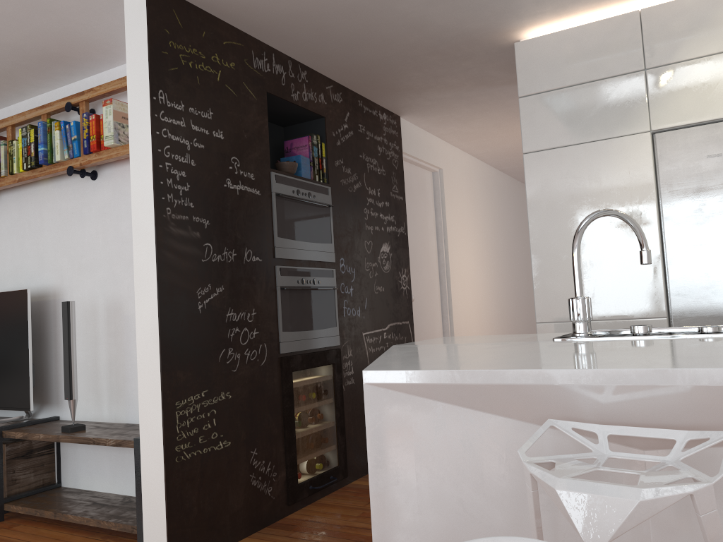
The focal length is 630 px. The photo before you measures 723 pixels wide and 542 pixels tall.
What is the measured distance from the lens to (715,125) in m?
2.95

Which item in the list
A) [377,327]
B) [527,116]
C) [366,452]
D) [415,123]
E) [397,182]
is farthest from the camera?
[415,123]

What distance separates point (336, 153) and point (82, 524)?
97.9 inches

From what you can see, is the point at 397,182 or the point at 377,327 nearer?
the point at 377,327

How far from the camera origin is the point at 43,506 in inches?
131

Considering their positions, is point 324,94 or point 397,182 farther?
point 397,182

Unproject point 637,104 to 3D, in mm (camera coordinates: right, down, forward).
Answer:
(1371, -828, 3105)

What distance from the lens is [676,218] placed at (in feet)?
9.90

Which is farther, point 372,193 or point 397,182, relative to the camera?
point 397,182

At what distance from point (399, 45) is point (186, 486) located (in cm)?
254

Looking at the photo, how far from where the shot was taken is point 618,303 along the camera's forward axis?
123 inches

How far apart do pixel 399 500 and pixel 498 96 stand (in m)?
3.54

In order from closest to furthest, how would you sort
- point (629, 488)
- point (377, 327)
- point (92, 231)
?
point (629, 488) < point (92, 231) < point (377, 327)

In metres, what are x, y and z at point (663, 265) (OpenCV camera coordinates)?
(1.47, -0.03, 3.05)

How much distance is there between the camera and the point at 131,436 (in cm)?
305

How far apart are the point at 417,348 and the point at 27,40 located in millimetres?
2643

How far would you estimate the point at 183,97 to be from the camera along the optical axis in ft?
9.26

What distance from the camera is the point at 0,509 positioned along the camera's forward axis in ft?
11.2

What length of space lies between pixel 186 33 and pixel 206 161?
23.1 inches

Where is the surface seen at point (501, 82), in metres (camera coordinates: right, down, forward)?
(0.94, -1.27, 4.21)

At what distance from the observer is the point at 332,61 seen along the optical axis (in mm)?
3687

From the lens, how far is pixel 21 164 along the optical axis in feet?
12.3

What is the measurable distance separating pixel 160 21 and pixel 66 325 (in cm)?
165
